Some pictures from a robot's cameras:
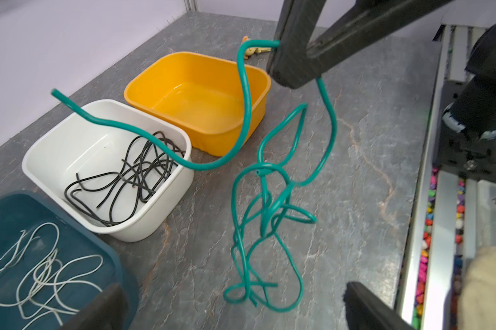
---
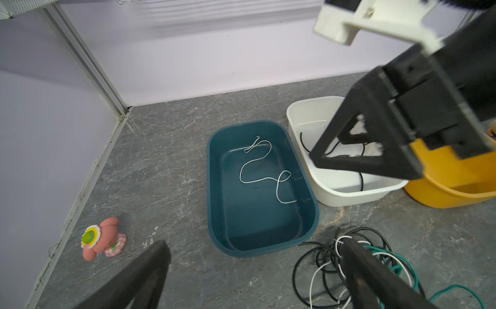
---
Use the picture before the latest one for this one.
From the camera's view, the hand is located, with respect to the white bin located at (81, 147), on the right.
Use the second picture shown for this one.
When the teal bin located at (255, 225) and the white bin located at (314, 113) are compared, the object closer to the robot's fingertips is the teal bin.
